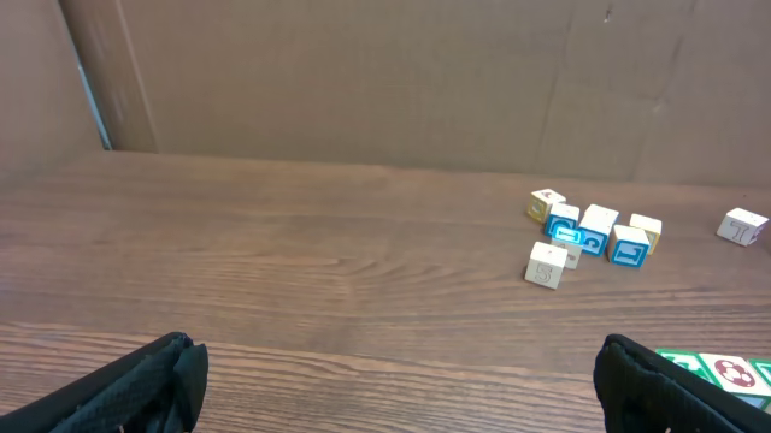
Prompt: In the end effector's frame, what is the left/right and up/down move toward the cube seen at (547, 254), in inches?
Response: right 5.8 inches, down 4.6 inches

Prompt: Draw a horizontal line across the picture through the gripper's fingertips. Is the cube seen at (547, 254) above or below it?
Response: above

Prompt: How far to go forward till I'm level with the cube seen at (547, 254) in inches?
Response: 9.4 inches

